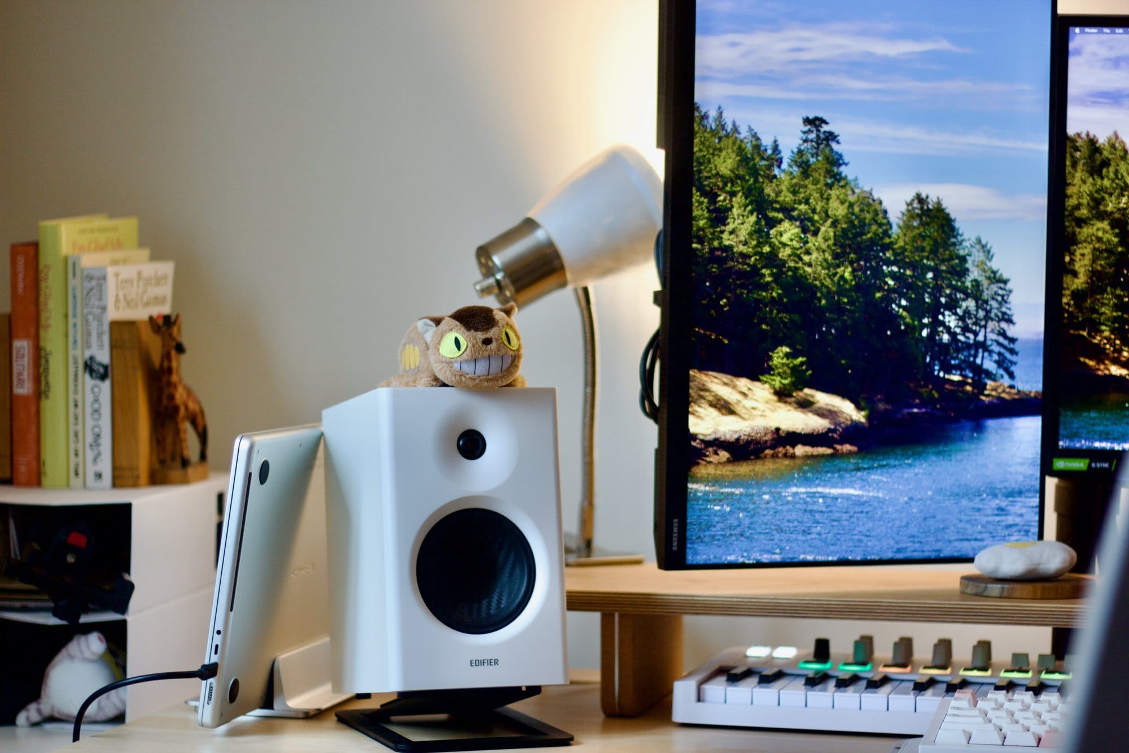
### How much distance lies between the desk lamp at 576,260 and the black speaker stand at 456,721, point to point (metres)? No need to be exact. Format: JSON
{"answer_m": 0.40}

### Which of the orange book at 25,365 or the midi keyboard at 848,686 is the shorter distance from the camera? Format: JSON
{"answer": "midi keyboard"}

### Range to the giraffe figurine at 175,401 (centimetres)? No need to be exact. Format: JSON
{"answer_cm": 159}

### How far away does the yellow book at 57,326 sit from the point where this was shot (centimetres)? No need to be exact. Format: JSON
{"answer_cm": 157}

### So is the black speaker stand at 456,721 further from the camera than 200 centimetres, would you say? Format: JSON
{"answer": false}

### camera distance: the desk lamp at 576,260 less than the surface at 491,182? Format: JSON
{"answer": true}

